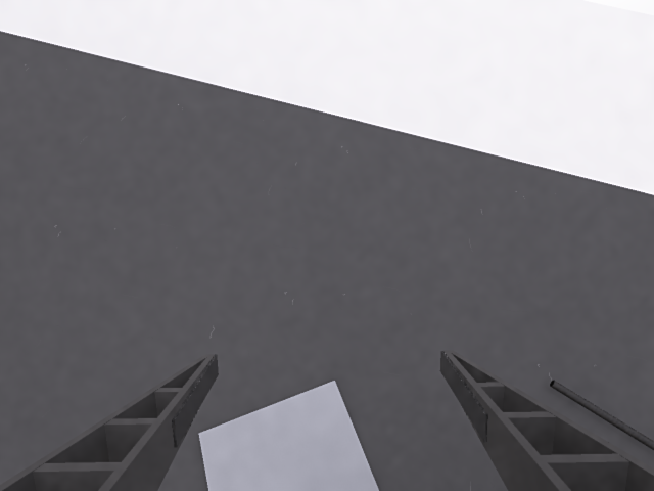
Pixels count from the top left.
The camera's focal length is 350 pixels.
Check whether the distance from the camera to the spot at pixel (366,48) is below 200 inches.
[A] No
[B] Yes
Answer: [B]
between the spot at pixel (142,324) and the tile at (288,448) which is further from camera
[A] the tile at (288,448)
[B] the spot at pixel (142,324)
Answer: [B]
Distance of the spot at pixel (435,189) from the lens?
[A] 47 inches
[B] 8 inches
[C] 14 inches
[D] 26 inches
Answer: [C]
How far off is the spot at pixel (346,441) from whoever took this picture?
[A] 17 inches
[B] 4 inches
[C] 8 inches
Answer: [C]
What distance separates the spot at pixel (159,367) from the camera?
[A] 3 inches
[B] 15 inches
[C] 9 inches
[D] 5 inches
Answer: [C]
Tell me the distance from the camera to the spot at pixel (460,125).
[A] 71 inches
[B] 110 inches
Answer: [A]
